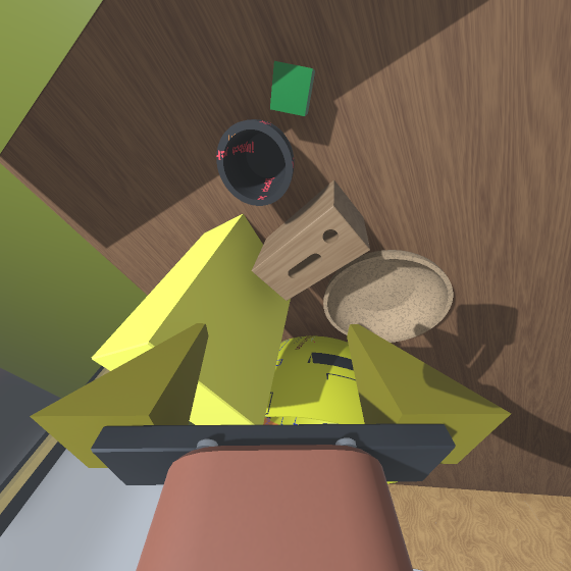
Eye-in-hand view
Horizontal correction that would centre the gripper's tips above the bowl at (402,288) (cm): 11.1 centimeters
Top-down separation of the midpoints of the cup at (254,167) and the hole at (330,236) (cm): 6.6 centimeters
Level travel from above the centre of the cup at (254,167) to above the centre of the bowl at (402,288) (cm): 16.6 centimeters
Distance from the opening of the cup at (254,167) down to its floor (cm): 3.3 centimeters
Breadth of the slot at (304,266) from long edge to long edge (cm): 1.0 centimeters
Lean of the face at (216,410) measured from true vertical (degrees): 90°
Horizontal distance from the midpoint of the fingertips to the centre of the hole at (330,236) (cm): 2.3 centimeters
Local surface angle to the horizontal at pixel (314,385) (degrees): 86°
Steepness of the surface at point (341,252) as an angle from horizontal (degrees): 0°
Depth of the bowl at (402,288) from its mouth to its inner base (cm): 2.6 centimeters
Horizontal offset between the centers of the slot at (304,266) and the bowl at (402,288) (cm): 9.5 centimeters
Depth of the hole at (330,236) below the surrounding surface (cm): 1.6 centimeters
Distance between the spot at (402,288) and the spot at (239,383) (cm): 18.4 centimeters
